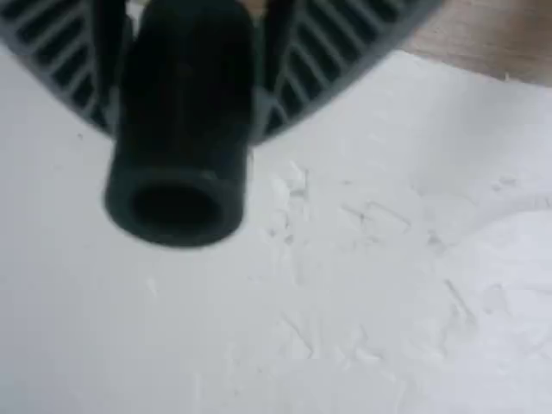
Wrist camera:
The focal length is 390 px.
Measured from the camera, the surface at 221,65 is 75 mm away.
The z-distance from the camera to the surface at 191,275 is 226 mm.
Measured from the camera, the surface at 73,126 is 206 mm away.
